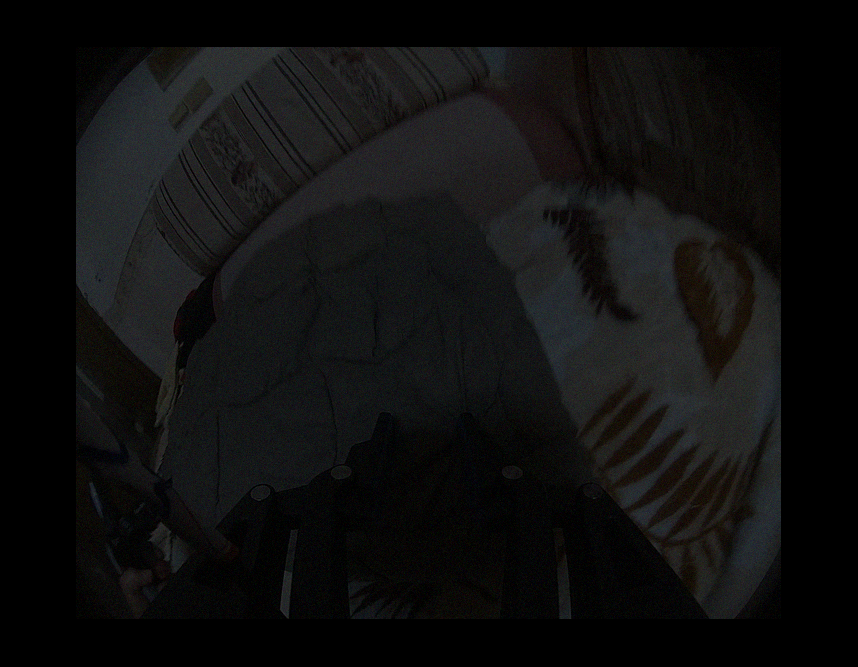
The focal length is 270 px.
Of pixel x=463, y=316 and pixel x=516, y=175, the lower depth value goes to pixel x=463, y=316.
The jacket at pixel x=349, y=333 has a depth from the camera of 15.9 centimetres.
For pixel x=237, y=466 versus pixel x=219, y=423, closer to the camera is pixel x=237, y=466.
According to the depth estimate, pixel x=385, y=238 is 20.1 centimetres from the camera.
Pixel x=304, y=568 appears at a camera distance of 3.9 centimetres.
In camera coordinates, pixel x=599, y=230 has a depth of 22.1 centimetres.
